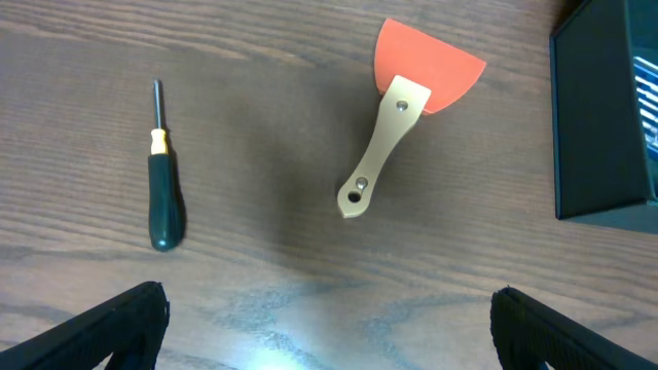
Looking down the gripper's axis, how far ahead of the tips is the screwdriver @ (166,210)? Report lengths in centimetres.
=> approximately 14.6 cm
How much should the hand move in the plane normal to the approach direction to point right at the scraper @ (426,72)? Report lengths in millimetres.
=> right 83 mm; up 33 mm
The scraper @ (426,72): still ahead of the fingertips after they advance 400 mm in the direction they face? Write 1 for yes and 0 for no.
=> 0
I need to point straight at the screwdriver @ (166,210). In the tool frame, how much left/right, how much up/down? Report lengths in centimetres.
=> left 12.4 cm; down 5.5 cm
